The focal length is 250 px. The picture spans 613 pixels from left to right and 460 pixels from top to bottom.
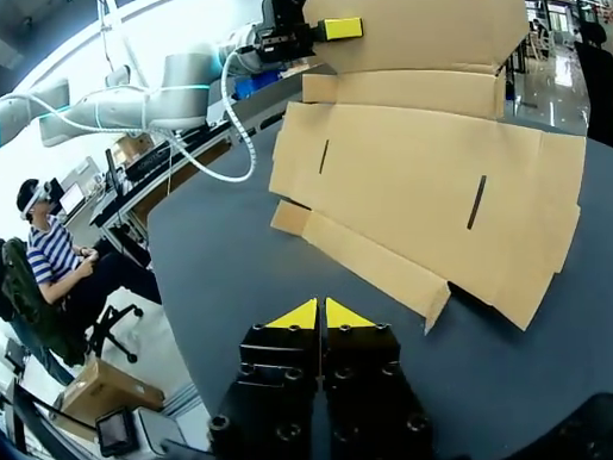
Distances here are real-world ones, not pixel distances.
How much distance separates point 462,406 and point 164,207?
698 millimetres

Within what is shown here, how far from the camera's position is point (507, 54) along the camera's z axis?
0.347 feet

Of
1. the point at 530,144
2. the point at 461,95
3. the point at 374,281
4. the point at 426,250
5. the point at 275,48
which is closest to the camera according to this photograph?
the point at 530,144

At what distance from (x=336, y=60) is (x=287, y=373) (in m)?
0.312

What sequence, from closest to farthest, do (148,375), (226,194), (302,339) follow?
(302,339)
(226,194)
(148,375)

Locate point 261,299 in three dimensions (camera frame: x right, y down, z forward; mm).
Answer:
(-50, 77, 267)

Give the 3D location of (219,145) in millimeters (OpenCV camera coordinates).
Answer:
(-521, -487, 1365)

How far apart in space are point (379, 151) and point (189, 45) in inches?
13.83

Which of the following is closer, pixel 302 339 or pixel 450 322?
pixel 302 339

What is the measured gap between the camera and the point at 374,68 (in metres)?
0.220

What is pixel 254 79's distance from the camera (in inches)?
74.05

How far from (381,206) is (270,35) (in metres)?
0.248

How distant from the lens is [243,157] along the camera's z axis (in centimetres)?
62.5

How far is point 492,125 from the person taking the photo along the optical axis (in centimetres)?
14.1

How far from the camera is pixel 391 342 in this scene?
0.249 feet

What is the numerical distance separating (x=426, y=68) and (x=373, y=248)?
0.611ft

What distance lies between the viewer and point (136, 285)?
1.167m

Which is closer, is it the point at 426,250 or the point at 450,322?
the point at 450,322

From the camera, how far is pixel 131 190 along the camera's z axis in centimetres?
107.9

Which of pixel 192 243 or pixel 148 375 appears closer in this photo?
pixel 192 243

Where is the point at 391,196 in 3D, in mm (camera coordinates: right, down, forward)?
(80, -32, 227)

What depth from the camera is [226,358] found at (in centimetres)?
22.4

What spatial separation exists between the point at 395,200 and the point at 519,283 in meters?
0.135
